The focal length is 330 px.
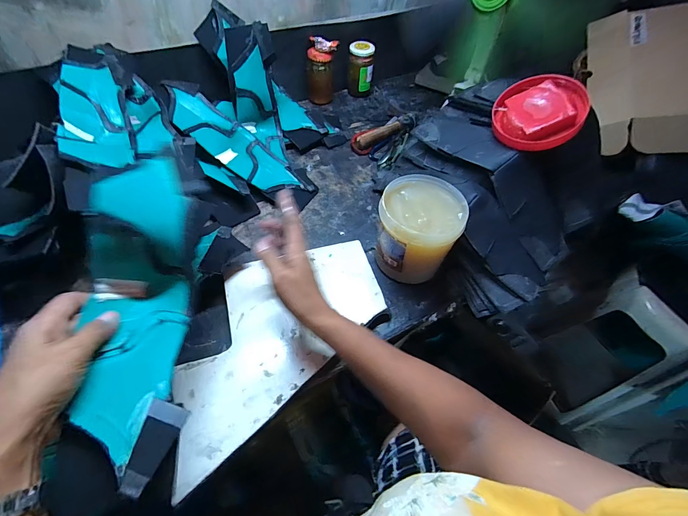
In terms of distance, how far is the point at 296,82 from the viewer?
0.827 metres

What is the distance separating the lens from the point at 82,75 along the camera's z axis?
488 mm

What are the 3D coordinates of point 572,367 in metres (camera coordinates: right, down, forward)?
(0.765, 0.367, 1.099)

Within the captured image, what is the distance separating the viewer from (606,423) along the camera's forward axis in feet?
3.484

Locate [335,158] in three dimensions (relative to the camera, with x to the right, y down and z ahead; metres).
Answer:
(-0.019, -0.215, 0.706)

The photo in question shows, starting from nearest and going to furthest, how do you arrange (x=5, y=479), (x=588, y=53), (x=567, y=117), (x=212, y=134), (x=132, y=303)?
1. (x=5, y=479)
2. (x=132, y=303)
3. (x=567, y=117)
4. (x=212, y=134)
5. (x=588, y=53)

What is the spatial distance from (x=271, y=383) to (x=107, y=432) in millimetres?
178

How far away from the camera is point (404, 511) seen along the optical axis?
22.7cm

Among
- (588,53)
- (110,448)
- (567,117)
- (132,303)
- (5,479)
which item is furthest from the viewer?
(588,53)

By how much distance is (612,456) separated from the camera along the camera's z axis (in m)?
1.071

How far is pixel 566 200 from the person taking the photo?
1.698 ft

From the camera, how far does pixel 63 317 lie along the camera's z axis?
0.276 meters

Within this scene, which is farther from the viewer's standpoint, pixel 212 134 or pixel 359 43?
pixel 359 43

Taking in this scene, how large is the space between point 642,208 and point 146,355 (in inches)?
35.19

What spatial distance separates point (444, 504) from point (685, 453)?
0.654 m

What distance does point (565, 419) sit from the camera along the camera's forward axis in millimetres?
1129

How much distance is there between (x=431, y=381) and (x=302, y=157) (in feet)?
1.720

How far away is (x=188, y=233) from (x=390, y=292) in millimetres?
305

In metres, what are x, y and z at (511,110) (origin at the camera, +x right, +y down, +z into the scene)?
(0.251, -0.221, 0.491)

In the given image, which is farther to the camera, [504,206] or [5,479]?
[504,206]

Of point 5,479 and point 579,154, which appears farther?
point 579,154

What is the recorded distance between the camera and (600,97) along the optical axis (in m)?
0.675

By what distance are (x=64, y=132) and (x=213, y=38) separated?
0.356 m
